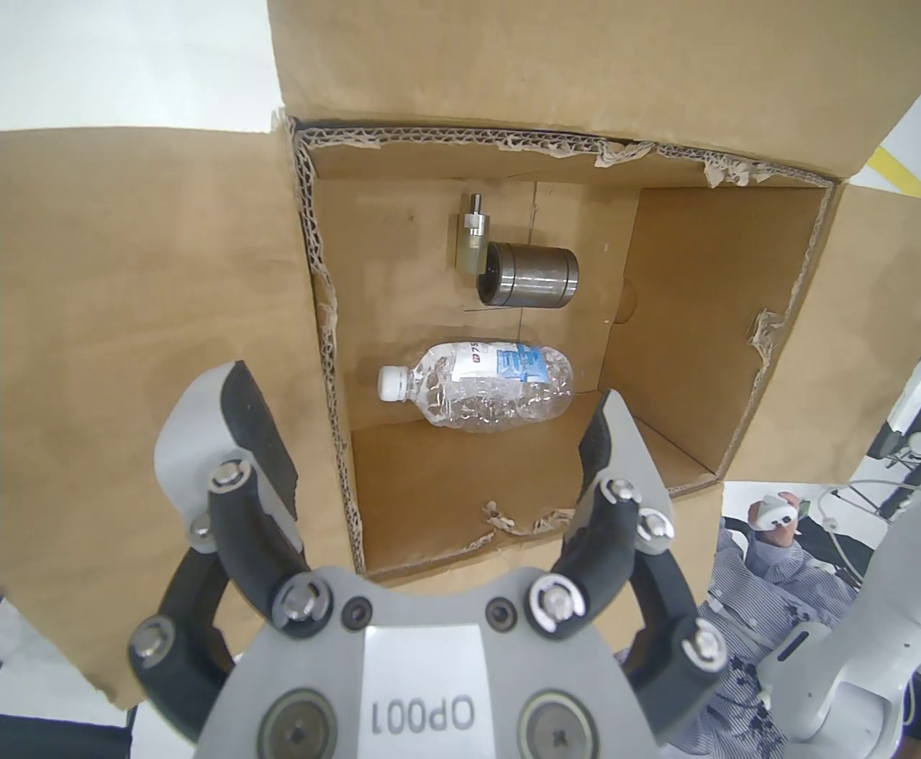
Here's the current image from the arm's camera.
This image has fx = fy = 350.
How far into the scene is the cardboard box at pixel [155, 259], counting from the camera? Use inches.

4.0 inches.

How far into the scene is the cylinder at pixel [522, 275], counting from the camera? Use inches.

10.6 inches.

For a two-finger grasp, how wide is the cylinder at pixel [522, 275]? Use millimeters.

49 millimeters.

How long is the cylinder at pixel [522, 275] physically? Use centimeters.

7.7 centimeters.

